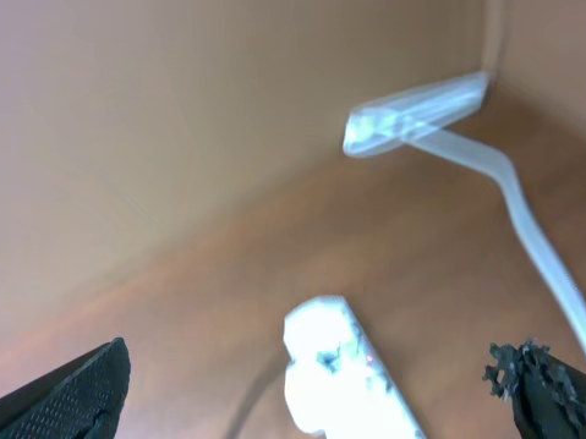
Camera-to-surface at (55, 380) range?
7.4 cm
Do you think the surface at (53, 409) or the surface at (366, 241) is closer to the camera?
The surface at (53, 409)
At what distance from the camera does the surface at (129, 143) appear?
44.5 cm
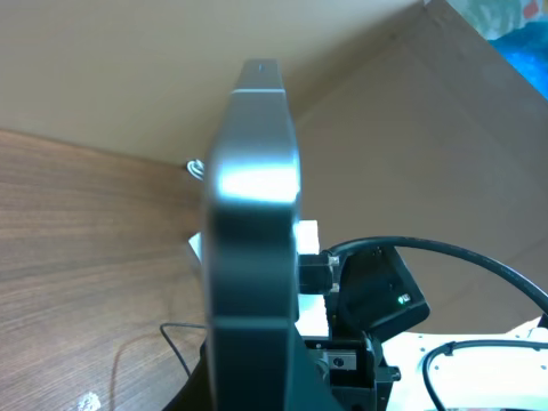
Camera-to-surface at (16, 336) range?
34.5 cm
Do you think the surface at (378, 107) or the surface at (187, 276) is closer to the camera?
The surface at (187, 276)
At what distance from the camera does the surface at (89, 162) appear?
62.1 cm
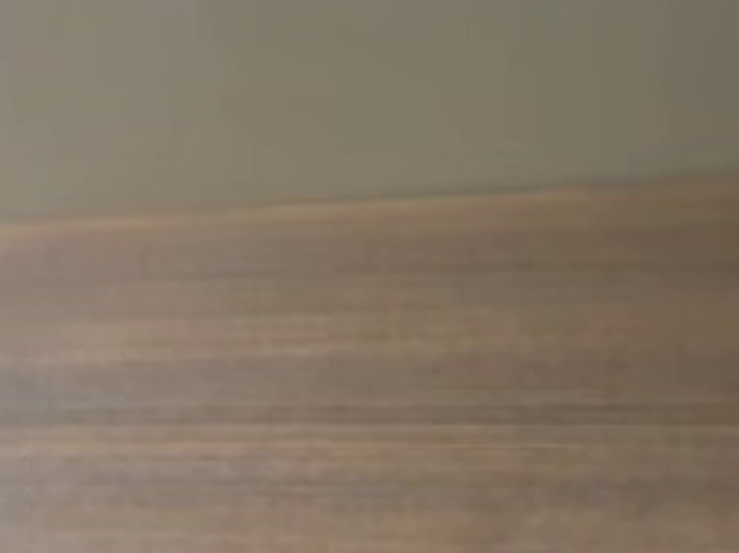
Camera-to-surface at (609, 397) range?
43.2 cm
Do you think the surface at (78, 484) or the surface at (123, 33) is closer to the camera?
The surface at (78, 484)
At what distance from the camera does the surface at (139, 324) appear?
55.7 cm
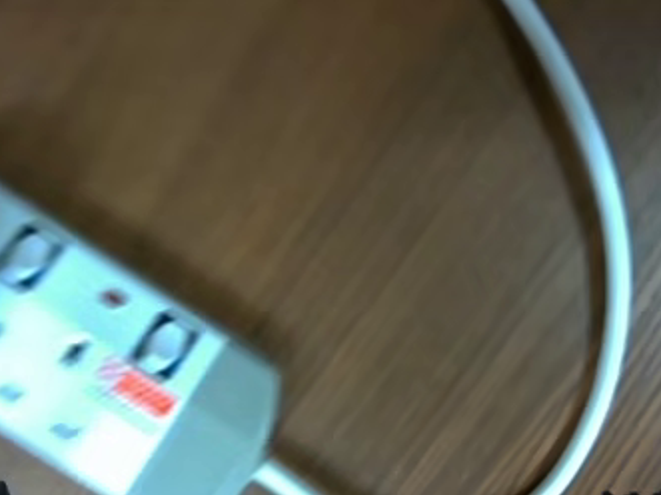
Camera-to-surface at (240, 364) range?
22.0 cm
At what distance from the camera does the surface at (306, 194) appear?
24.2 cm
